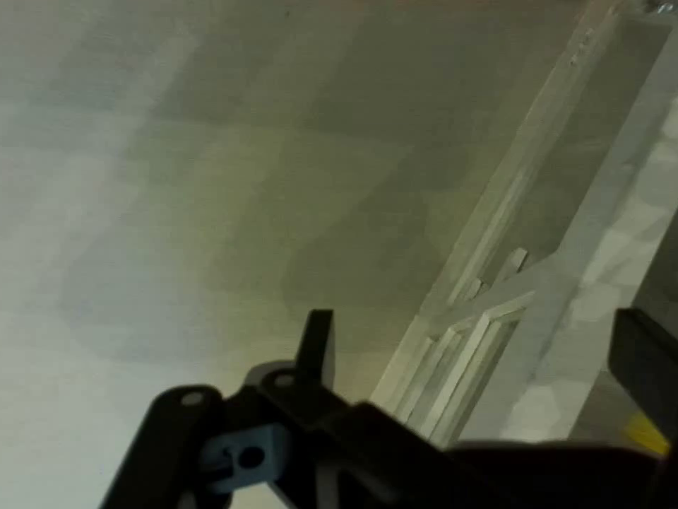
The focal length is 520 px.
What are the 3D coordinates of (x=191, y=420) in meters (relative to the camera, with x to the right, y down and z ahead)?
(-0.028, 0.032, 0.102)

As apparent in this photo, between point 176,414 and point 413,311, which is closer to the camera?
point 176,414

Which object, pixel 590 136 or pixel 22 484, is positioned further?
pixel 590 136

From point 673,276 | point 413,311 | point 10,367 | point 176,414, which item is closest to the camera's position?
point 176,414

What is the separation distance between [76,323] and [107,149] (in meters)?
0.19

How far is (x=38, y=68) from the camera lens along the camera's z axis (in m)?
0.56

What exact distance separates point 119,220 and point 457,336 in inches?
15.95

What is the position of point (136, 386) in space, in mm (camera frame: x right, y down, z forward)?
(-224, 147, 595)

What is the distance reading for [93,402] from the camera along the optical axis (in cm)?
58.0

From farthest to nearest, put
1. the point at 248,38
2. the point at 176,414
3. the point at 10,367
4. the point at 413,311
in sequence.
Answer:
the point at 413,311
the point at 248,38
the point at 10,367
the point at 176,414

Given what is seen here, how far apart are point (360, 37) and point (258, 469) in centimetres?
66.7

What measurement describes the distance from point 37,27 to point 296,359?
22.86 inches

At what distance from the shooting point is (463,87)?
2.473ft

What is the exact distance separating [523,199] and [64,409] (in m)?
0.59

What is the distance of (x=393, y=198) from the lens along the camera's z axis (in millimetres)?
711

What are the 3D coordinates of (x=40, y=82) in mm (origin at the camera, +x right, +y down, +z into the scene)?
(-304, -176, 557)

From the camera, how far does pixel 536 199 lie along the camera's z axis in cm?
67.3

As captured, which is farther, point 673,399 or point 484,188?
point 484,188

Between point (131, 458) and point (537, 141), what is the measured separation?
737mm

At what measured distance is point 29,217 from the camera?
0.56 meters

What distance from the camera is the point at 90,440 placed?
58.0 centimetres

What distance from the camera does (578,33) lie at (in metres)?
0.81

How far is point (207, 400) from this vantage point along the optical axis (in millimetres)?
109
